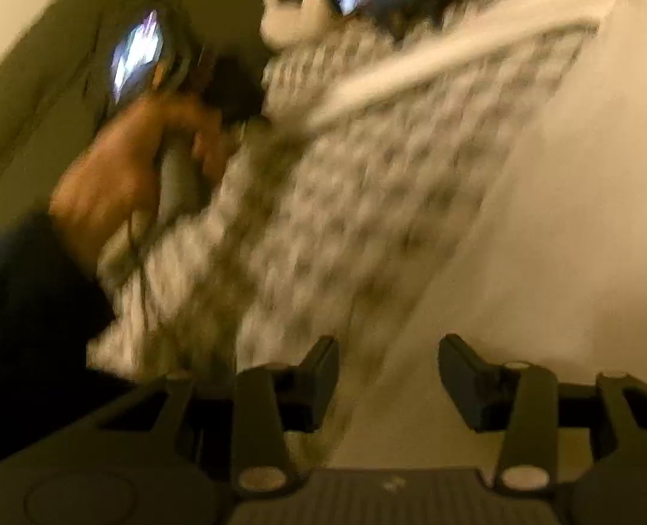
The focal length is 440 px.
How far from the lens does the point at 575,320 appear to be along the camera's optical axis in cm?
14.1

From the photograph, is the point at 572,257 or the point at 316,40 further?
the point at 316,40

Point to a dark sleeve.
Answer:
(2,310)

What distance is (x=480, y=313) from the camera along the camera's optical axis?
170 millimetres

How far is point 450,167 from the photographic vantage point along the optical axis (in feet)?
0.775

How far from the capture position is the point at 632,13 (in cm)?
20.2

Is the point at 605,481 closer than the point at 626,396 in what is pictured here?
Yes

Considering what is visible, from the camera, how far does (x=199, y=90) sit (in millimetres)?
336

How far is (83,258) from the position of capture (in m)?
0.281

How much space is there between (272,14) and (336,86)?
0.260 metres

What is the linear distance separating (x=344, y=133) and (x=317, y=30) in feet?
0.983

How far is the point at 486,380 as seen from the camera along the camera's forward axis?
0.096 m

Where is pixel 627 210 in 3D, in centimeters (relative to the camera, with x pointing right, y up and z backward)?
(12.1, 2.0, -14.8)

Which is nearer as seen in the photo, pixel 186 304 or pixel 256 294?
pixel 256 294

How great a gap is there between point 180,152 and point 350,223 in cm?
15.2

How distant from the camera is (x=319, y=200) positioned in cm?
34.1

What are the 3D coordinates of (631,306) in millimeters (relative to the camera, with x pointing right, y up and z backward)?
(106, -17, -128)

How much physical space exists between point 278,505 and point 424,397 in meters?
0.123
